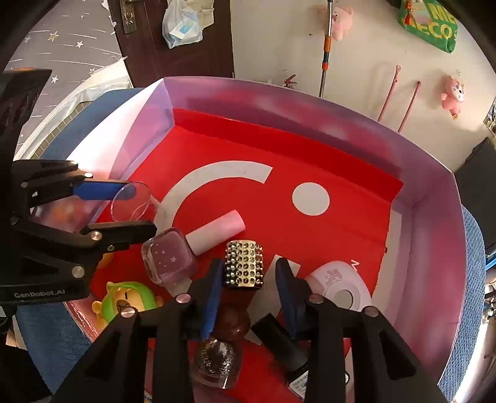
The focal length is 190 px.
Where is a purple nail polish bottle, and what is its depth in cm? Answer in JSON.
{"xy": [170, 256], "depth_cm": 11.8}
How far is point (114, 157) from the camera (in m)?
0.16
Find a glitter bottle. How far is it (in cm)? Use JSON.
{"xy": [219, 363], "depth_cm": 8.2}
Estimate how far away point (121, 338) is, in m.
0.05
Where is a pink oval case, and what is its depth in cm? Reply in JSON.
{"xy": [338, 284], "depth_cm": 9.9}
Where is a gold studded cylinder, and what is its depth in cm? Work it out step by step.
Pixel: (244, 263)
Edge pixels: (243, 288), (244, 239)
Size in pixels = sqrt((244 - 243)^2 + (288 - 239)^2) = 49 px
Real size ≈ 3.1 cm
Distance from the camera = focal length * real size / size in pixels = 190 * 3.1 / 49 = 12.0 cm
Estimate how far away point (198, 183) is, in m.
0.17
